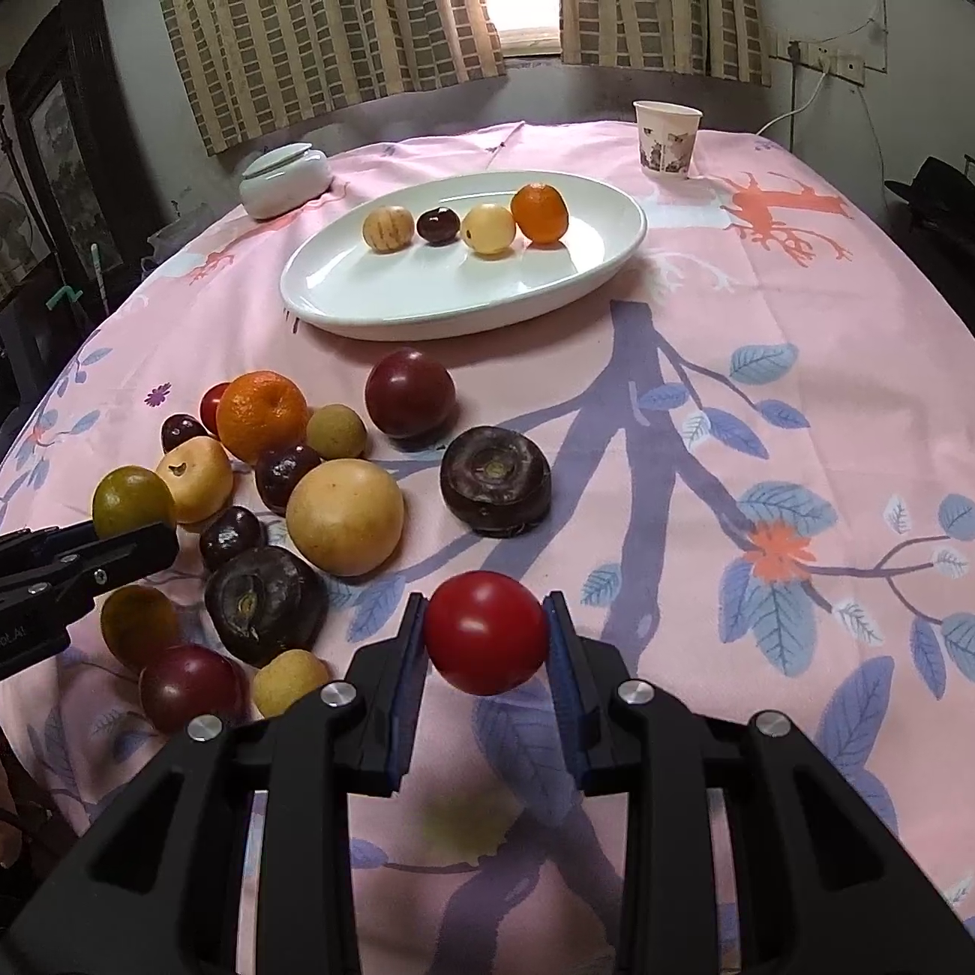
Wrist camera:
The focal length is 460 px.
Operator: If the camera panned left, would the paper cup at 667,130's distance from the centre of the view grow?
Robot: yes
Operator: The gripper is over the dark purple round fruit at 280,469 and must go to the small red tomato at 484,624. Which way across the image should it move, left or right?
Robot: right
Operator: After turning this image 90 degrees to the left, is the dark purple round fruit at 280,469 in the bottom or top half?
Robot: bottom
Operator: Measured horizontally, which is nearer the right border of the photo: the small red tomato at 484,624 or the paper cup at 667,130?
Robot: the paper cup
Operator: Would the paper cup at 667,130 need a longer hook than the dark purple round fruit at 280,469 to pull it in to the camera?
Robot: yes
